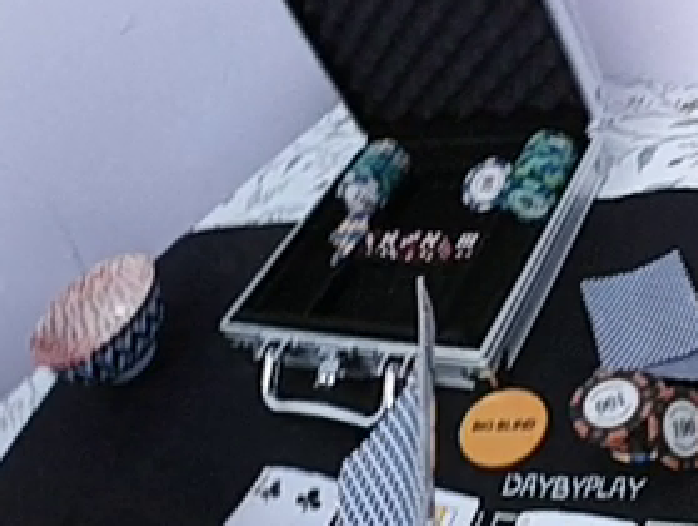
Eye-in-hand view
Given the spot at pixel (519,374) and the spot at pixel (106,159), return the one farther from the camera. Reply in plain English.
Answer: Of the pair the spot at pixel (519,374) and the spot at pixel (106,159), the one farther out is the spot at pixel (106,159).
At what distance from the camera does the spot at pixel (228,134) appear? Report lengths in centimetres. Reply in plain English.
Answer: The spot at pixel (228,134) is at a depth of 85.0 cm.
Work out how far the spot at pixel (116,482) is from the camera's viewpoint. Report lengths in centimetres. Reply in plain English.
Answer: The distance between the lens and the spot at pixel (116,482) is 53.7 cm.
